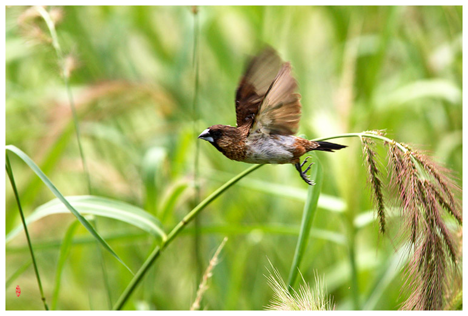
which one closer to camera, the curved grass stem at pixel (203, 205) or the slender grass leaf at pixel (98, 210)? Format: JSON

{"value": "curved grass stem"}

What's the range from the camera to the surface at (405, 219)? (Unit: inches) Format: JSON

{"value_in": 18.3}

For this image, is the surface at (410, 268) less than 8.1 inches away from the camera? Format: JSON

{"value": false}

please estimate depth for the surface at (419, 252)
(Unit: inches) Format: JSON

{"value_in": 18.4}

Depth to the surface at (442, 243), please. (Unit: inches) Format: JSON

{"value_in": 18.3}

